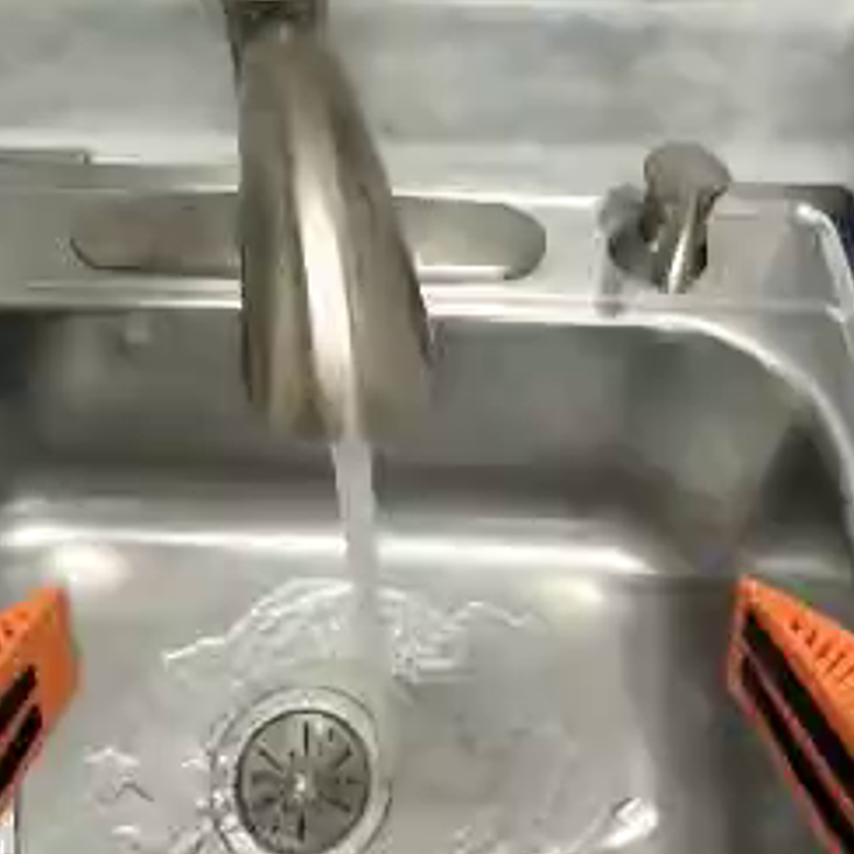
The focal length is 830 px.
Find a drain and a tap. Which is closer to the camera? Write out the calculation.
Drain: at (299, 771), depth ~ 50.3 cm
Tap: at (337, 344), depth ~ 20.1 cm
Comparison: 20.1 < 50.3
Closer to the camera: tap
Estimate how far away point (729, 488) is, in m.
0.446
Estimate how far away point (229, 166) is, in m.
0.471
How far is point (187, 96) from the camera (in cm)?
46.1
